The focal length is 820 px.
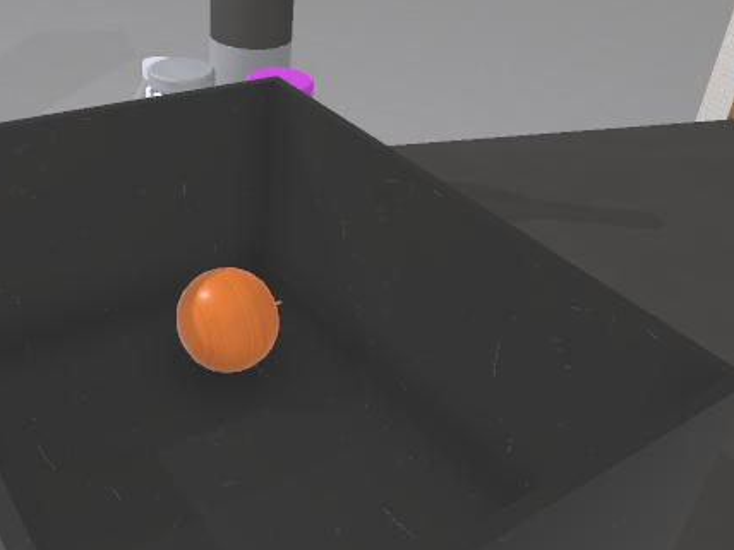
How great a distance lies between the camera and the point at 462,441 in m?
0.55

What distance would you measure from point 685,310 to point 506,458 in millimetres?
292

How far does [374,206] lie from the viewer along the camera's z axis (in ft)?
1.81

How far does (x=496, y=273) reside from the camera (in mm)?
473

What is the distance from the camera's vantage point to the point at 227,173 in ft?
2.06

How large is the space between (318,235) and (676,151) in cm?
57.6

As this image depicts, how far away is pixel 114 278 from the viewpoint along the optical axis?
0.61m

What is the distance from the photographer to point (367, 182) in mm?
550

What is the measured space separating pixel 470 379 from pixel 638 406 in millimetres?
125

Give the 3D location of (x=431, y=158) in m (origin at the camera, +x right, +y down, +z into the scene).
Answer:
(0.072, -0.131, 0.923)

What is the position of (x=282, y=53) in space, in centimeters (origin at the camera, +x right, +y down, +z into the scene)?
(-7.8, -20.2, 74.4)

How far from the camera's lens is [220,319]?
0.54m

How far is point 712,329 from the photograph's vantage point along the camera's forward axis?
27.54 inches

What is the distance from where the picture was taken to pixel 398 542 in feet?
1.57

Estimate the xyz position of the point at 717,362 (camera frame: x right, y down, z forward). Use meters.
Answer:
(0.159, 0.040, 0.378)
